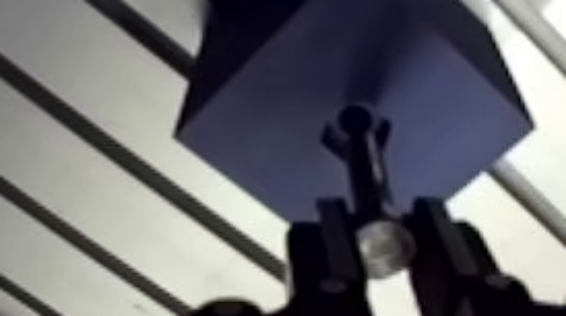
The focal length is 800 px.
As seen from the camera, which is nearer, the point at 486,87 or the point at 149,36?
the point at 486,87

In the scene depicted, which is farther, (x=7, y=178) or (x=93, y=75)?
(x=7, y=178)

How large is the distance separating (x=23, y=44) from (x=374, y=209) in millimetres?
172

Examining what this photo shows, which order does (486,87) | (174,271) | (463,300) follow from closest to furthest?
1. (463,300)
2. (486,87)
3. (174,271)

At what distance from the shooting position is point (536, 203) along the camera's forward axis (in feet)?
1.069

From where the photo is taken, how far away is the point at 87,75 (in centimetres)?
29.5

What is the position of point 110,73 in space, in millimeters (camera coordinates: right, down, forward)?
(-65, -32, 295)

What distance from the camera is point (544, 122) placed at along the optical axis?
298mm

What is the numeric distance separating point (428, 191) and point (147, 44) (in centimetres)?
12.1

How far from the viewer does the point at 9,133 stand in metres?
0.312

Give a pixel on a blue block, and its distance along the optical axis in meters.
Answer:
(350, 67), 0.212 meters

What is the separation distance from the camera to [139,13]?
11.32 inches

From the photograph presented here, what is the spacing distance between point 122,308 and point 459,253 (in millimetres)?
242

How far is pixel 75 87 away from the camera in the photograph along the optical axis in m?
0.299

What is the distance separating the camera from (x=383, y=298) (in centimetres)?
35.2

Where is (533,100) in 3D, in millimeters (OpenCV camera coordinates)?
(96, -22, 293)

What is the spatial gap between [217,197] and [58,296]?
0.323 ft

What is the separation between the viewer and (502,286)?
13.7cm
